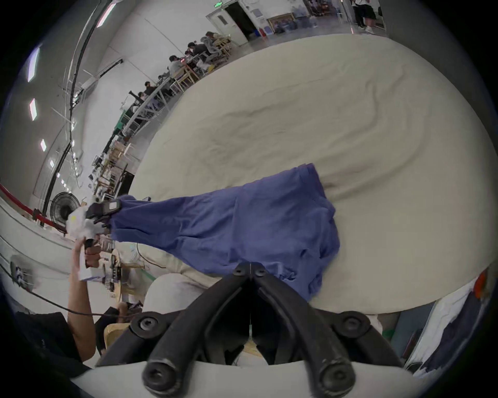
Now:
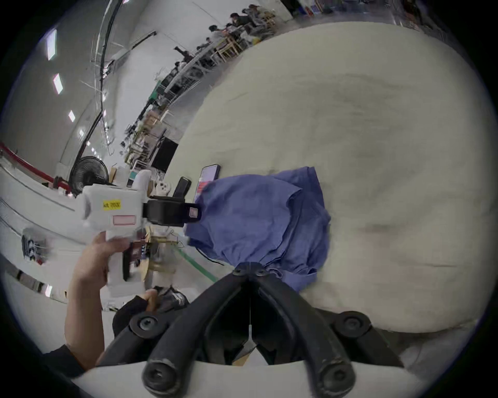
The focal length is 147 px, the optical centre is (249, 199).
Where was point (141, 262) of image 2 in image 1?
[114, 285]
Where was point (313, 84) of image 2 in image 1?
[202, 130]
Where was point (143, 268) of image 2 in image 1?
[117, 291]
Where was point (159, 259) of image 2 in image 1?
[131, 285]
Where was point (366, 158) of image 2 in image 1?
[207, 181]
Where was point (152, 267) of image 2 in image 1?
[125, 290]
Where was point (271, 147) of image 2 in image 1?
[171, 183]
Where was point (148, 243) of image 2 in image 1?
[118, 267]
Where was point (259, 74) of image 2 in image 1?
[182, 121]
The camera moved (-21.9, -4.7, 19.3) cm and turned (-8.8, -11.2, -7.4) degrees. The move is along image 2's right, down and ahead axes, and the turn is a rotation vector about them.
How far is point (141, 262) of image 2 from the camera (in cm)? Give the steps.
In image 1: (114, 285)
Lens distortion: too large to triangulate
Depth by eye ~ 102.0 cm
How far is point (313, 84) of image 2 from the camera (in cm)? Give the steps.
In image 1: (202, 130)
Lens distortion: too large to triangulate
Depth by eye ~ 30.0 cm
